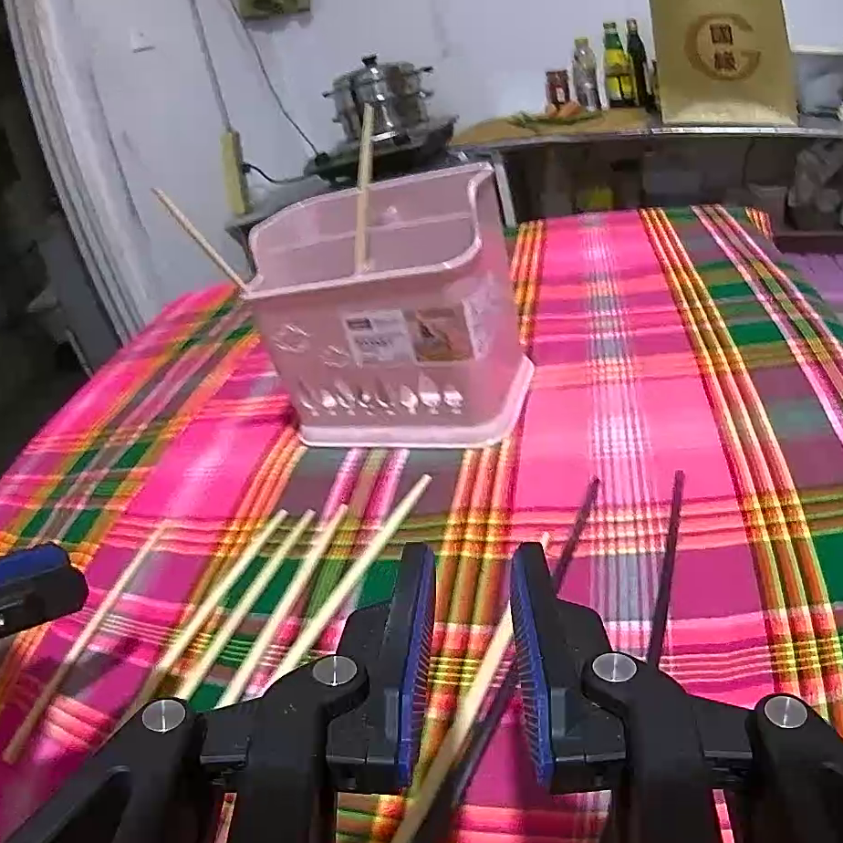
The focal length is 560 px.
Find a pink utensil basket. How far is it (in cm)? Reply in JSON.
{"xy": [398, 354], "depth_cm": 30.1}
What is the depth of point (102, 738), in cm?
19.8
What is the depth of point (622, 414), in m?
0.313
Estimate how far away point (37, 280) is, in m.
2.338
